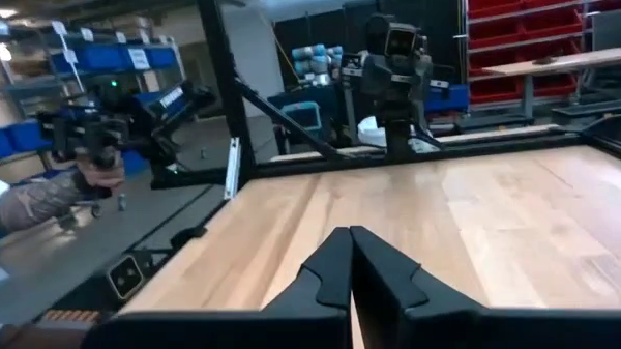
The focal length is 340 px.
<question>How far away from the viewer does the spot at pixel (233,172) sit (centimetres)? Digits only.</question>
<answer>74.3</answer>
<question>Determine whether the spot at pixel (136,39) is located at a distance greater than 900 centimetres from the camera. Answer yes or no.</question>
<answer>No.</answer>
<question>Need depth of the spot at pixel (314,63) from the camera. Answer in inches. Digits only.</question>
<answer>106.7</answer>
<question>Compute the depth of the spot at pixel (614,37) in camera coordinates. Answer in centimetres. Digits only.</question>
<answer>308.4</answer>
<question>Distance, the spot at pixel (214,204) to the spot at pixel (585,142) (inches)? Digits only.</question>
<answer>29.3</answer>
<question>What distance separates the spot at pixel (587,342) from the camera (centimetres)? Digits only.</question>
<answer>3.4</answer>
